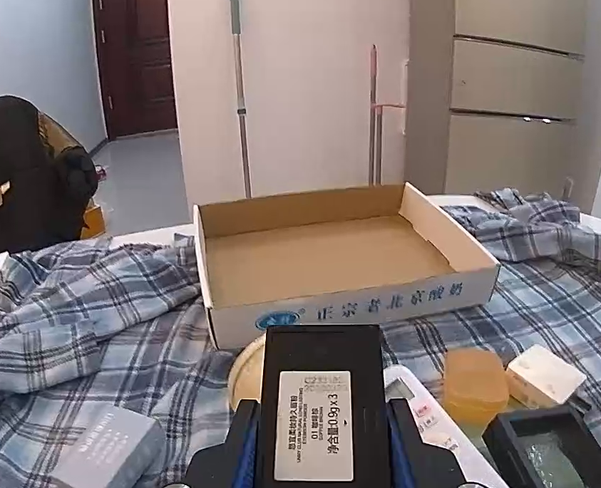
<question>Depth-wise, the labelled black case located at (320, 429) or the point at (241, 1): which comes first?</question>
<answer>the labelled black case located at (320, 429)</answer>
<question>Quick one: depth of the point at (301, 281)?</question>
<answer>15.4 in</answer>
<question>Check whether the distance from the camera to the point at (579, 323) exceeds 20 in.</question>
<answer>no</answer>
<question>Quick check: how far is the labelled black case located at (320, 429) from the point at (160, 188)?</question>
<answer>113.1 in</answer>
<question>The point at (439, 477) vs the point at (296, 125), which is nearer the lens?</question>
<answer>the point at (439, 477)</answer>
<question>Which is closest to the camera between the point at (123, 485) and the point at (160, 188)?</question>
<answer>the point at (123, 485)</answer>
